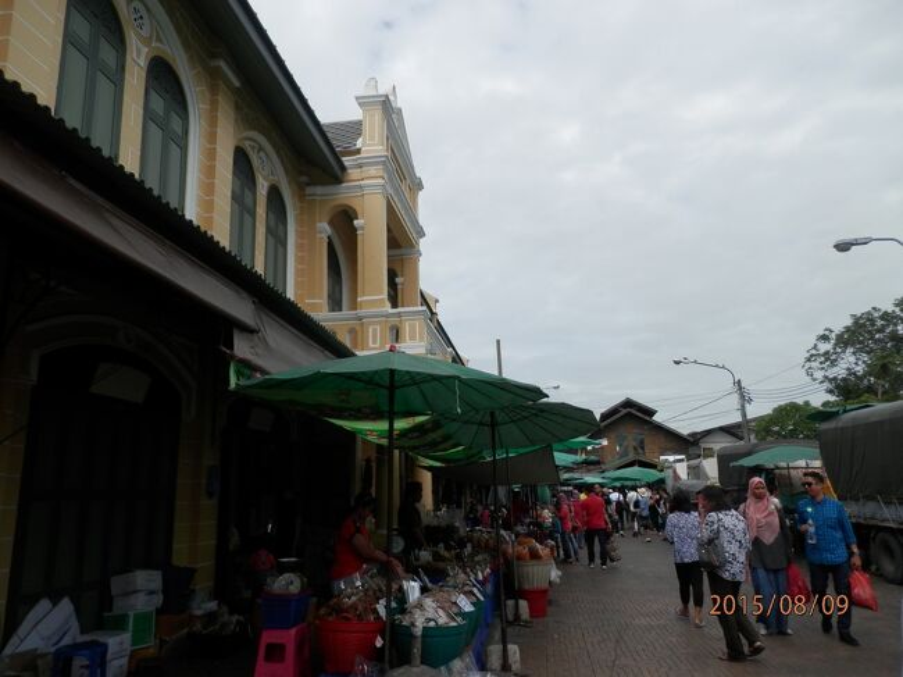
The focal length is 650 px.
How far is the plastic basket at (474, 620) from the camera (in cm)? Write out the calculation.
Edges: (477, 601), (469, 643)
Physical size ≈ 38.0 cm
Apparent size = sqrt((477 - 469)^2 + (643 - 601)^2) = 43 px
Distance from the camera = focal length * physical size / apparent size = 650 * 38.0 / 43 = 574.4 cm
